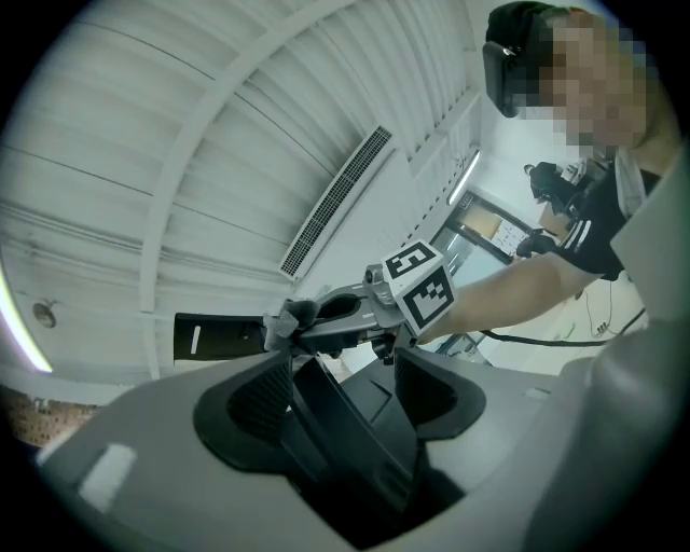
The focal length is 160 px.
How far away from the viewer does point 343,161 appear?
126.1cm

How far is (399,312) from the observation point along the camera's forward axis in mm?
162

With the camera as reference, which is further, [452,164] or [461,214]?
[461,214]

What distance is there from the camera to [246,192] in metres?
0.950

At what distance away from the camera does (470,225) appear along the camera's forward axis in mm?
2956

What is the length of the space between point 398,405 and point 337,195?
1218 mm

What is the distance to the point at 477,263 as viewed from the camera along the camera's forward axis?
286.5 centimetres

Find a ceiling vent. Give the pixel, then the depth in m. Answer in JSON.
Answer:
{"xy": [333, 199], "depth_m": 1.141}

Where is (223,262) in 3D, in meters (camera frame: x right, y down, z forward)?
(-0.970, -0.078, 1.137)

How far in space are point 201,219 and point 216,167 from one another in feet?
1.150

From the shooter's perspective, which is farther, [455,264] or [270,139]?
[455,264]

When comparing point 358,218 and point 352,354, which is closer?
point 358,218

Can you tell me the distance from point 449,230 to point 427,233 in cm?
59.2

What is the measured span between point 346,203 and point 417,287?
1.201m

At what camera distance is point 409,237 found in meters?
3.247

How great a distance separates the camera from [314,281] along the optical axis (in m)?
1.575

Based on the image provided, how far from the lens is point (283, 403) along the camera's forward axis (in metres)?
0.073

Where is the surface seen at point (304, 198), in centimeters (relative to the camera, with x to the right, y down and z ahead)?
(-33.2, -61.1, 126.9)
